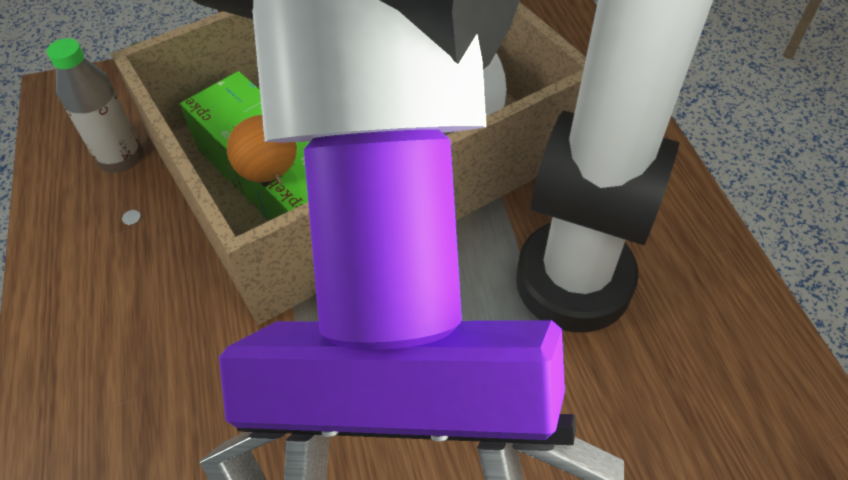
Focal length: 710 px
what is distance between pixel <140, 87> and the bottle at pixel <94, 108>
Use millimetres. Digits only.
Answer: 61
the bottle at pixel <94, 108> or pixel <326, 0> nearer to camera
Answer: pixel <326, 0>
Who's closer to the camera, pixel <785, 471> or pixel <241, 186>?
Answer: pixel <785, 471>
distance camera pixel <330, 382>
Use millimetres. Digits only.
Answer: 207
Which is farther away in this picture, pixel <630, 102> or pixel <140, 87>?
Answer: pixel <140, 87>
